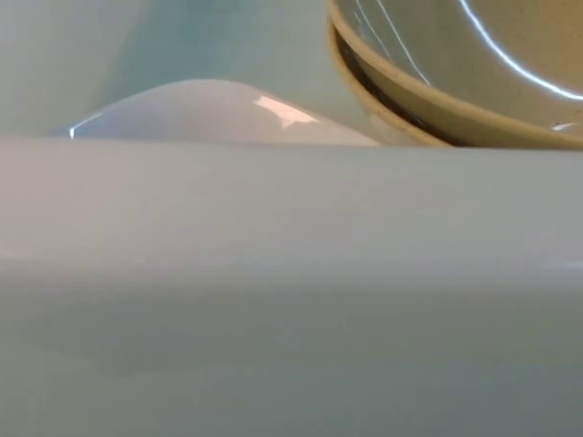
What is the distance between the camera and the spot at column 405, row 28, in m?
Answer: Somewhere near 0.349 meters.
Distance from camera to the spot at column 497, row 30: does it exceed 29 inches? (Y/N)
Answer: N
